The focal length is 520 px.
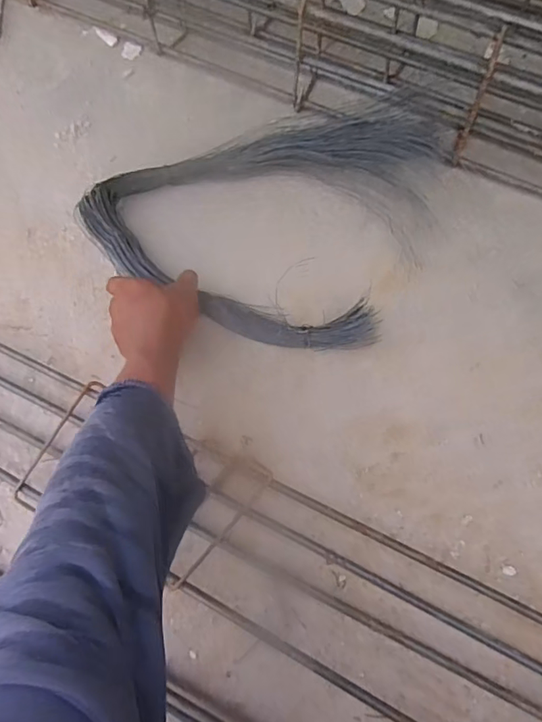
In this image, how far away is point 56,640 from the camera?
232 mm

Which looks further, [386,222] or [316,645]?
[386,222]

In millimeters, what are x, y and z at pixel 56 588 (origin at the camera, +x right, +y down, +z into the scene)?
(-109, 117, 264)

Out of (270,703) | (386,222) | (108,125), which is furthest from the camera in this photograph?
(108,125)

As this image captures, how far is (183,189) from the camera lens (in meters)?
0.699

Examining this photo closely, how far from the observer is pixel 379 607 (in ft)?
1.662

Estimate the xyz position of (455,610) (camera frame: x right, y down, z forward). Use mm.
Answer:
(178, 241, 498)

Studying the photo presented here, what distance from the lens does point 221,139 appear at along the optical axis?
737 mm

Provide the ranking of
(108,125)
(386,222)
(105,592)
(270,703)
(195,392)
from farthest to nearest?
(108,125), (386,222), (195,392), (270,703), (105,592)

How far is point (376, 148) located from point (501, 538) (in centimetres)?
47.5

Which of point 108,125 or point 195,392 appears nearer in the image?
point 195,392

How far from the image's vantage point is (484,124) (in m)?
0.693

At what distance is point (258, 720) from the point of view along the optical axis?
1.553 ft

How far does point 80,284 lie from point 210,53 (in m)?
0.424

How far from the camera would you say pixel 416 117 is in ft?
2.191

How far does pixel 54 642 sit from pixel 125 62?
0.828 m

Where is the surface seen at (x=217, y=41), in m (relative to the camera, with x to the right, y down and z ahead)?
(-0.083, -0.494, 0.799)

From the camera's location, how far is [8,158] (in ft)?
2.433

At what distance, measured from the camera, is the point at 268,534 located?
1.739 ft

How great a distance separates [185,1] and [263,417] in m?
0.673

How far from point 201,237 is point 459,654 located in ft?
1.792

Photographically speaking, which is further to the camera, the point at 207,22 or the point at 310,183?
the point at 207,22

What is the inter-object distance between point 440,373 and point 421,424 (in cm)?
6.6
